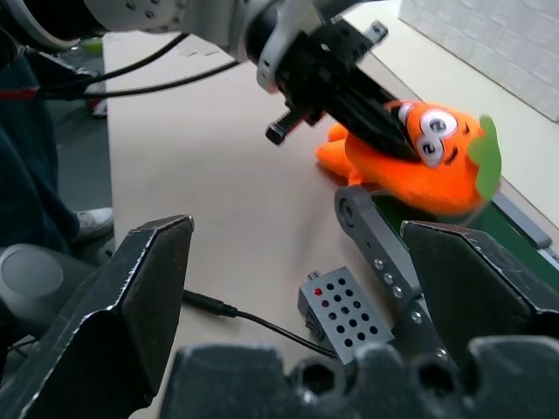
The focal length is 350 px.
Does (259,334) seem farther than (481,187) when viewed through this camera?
Yes

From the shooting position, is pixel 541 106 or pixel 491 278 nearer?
pixel 491 278

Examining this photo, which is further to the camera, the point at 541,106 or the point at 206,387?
the point at 541,106

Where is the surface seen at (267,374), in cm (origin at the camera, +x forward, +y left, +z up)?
(4.8, 0.1, -2.3)

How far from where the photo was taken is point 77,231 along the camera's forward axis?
1.024 meters

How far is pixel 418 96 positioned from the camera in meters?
0.457

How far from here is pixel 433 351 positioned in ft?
0.634

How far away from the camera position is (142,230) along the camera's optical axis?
7.7 cm

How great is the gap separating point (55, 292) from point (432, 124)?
0.379 meters

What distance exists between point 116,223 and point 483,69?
505mm

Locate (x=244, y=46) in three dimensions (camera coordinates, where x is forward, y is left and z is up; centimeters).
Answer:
(23.3, 2.1, 11.0)

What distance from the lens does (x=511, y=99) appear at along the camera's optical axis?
0.448m

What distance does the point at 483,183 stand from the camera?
19.5 cm

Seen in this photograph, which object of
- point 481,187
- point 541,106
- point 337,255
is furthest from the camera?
point 541,106

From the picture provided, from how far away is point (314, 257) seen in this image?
0.918 ft

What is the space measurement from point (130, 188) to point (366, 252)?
224 millimetres

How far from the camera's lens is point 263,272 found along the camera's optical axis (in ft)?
0.884

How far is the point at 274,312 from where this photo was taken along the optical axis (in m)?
0.248

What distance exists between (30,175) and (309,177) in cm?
79.2

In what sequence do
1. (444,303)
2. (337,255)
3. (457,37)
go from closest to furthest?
(444,303), (337,255), (457,37)

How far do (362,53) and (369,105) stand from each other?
0.116 ft

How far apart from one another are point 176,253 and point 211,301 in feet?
0.534

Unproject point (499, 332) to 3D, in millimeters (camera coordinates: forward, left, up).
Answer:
(65, -42, -24)
